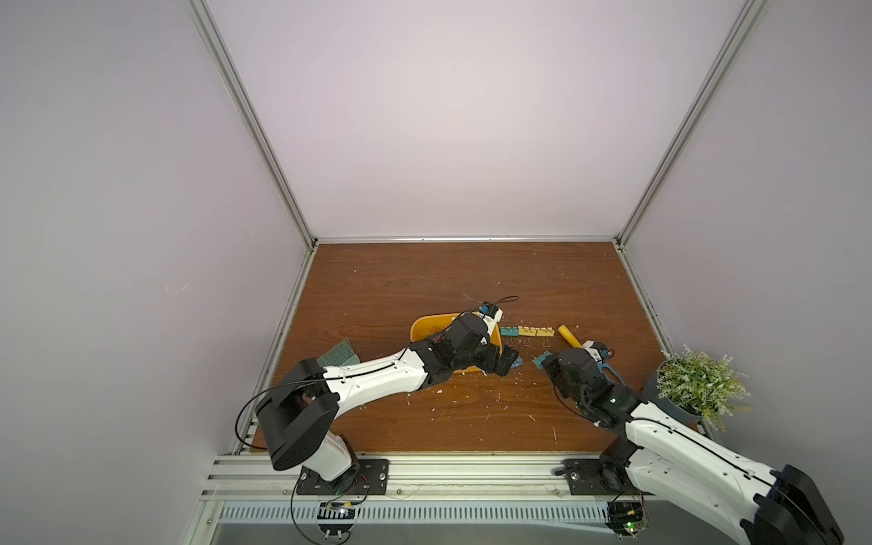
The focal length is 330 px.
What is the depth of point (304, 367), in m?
0.467
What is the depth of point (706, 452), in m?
0.476
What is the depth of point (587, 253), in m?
1.215
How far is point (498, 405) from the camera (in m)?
0.853
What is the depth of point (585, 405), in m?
0.614
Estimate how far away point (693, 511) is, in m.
0.524
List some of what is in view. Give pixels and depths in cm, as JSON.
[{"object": "small potted green plant", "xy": [724, 384], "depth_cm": 68.4}]
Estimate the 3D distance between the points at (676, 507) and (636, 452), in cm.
10.0
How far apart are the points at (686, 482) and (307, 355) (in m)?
0.897
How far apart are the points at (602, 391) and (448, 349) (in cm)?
31.0
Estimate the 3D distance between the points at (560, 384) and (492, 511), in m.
0.308
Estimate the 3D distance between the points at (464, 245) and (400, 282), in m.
0.289
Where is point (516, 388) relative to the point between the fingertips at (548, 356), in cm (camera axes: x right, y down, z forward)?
-7.9, 9.2, 2.7
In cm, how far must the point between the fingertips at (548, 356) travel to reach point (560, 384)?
12.7
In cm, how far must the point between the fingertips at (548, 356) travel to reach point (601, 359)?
13.2
